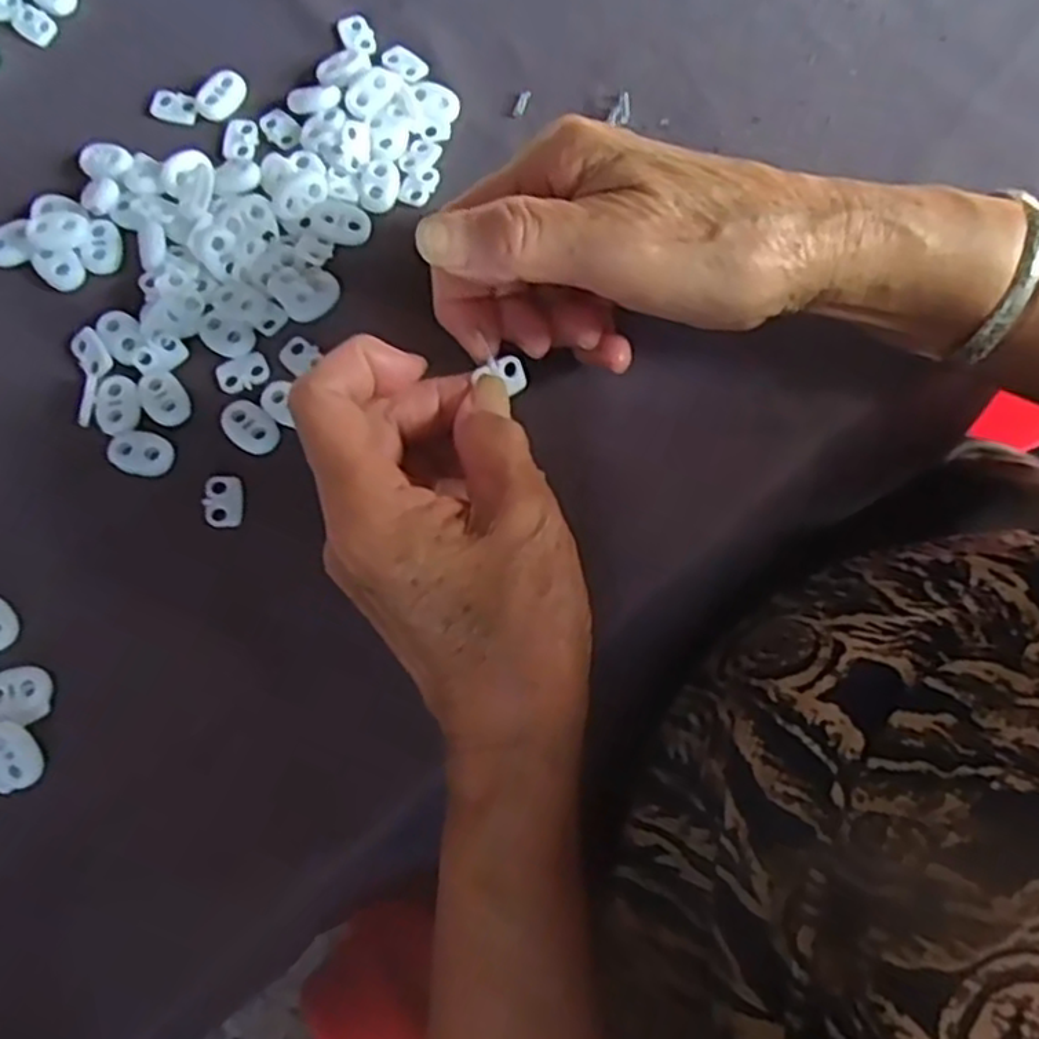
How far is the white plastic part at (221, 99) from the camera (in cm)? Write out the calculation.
Edge pixels: (240, 75), (202, 117)
Physical size ≈ 2.3 cm
Size in the image = √((240 − 202)² + (117 − 75)²) = 57 px
Focal length ≈ 870 px
Distance = focal length × physical size / size in the image = 870 × 2.3 / 57 = 35.1 cm
